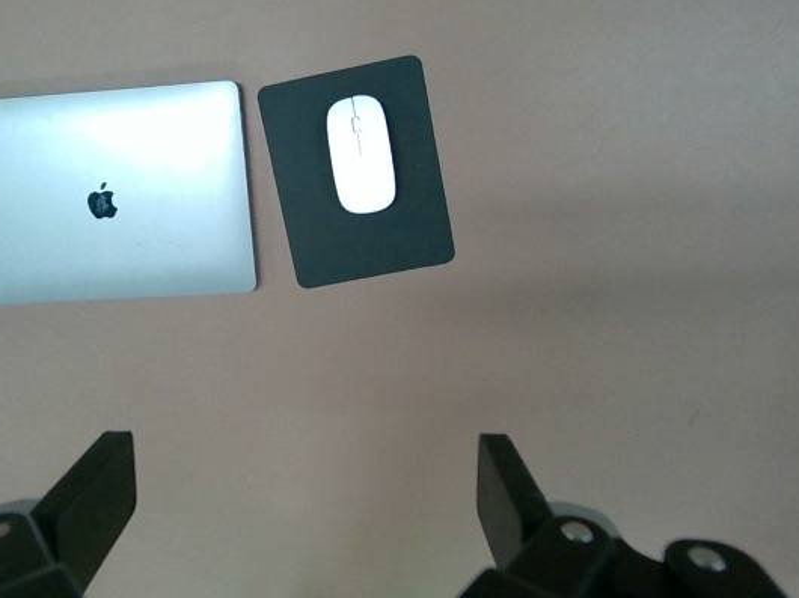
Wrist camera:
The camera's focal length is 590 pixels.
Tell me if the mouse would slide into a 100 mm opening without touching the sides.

Yes.

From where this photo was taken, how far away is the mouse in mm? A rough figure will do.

Approx. 560 mm.

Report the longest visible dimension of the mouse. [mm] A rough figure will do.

Approx. 112 mm.

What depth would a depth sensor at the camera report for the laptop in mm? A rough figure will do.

Approx. 592 mm.

